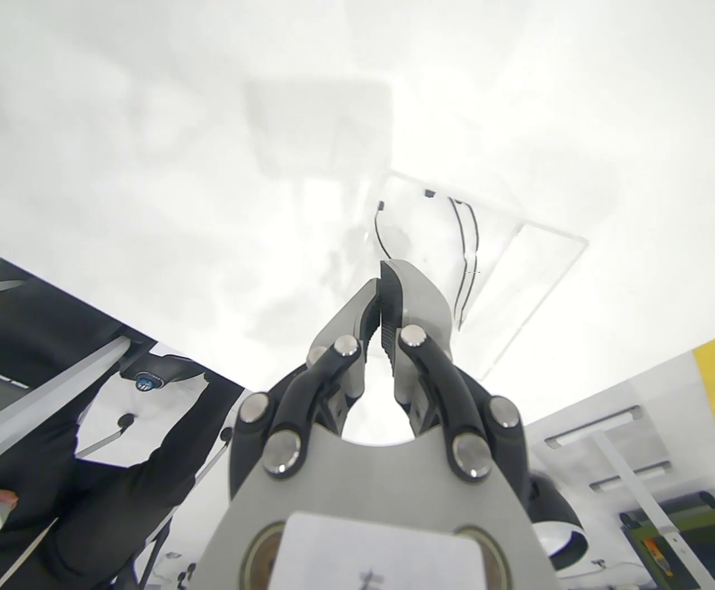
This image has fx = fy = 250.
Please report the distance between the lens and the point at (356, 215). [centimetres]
14.5 centimetres
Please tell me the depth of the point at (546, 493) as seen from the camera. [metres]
1.495 metres
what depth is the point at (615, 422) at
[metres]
1.270 metres
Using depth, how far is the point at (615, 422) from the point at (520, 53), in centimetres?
183.3 centimetres
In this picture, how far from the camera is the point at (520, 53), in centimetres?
11.1 centimetres
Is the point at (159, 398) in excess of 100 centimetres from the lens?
Yep
